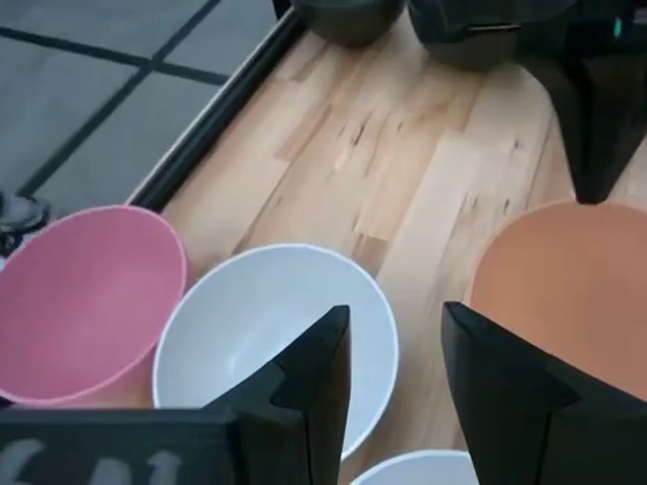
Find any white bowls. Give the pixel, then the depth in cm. <276, 336>, 32.9 centimeters
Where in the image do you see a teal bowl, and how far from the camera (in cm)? no teal bowl visible
